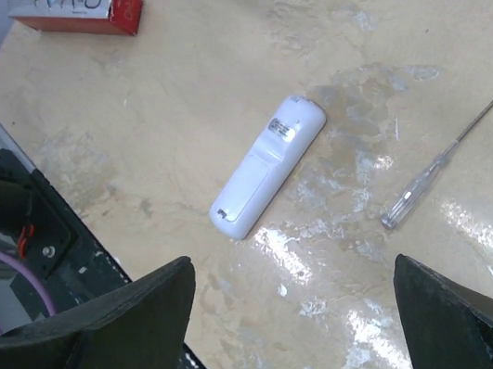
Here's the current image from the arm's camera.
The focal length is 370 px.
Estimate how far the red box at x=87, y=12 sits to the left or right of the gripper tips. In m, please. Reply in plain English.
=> 0.235 m to the left, more or less.
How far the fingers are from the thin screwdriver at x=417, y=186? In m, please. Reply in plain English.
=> It's 0.170 m.
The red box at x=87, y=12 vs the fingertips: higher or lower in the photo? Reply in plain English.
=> In the photo, the red box at x=87, y=12 appears higher than the fingertips.
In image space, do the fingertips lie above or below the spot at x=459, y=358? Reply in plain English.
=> The fingertips appear above the spot at x=459, y=358 in the image.
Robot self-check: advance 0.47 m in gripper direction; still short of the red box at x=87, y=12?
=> No
